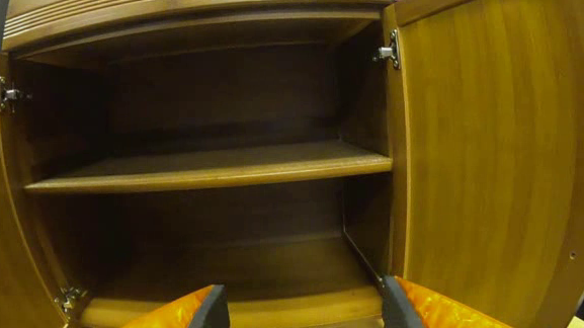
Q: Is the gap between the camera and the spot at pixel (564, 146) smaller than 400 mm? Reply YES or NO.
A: YES.
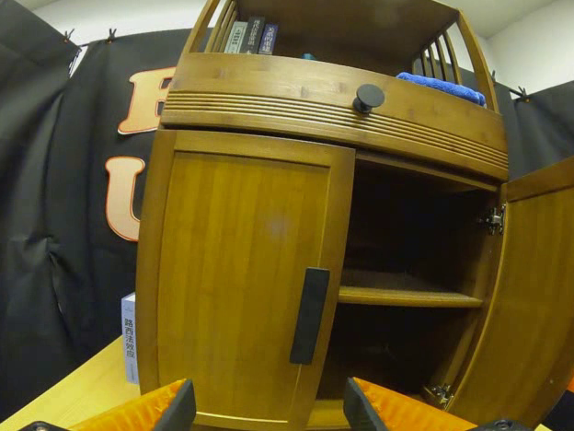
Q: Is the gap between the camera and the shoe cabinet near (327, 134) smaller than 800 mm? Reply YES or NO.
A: YES.
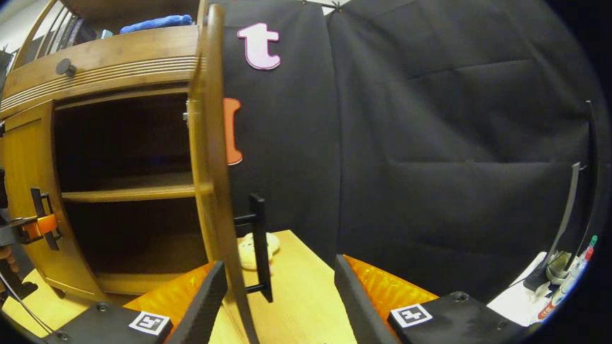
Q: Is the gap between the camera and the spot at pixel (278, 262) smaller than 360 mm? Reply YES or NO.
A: NO.
